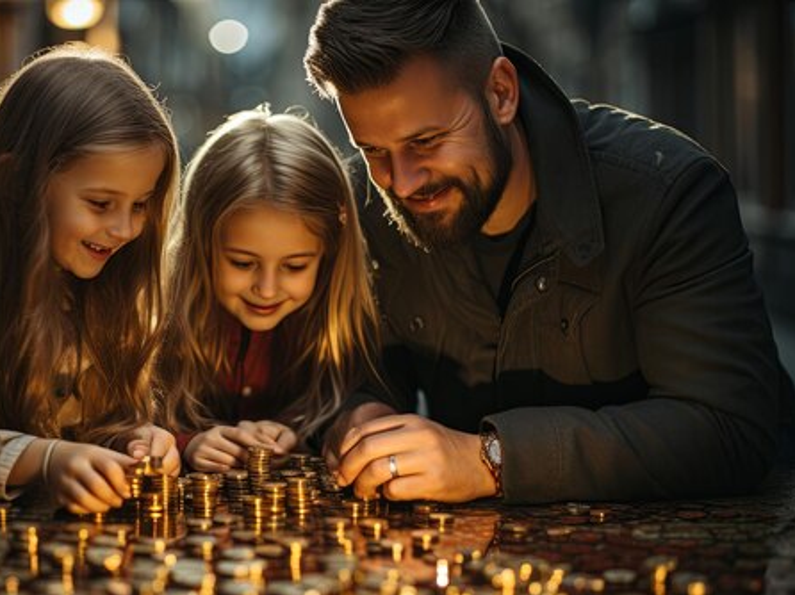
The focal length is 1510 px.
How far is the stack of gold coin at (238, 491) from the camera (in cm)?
276.8
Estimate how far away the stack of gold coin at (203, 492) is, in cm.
259.0
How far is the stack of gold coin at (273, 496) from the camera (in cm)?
253.9
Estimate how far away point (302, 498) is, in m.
2.582
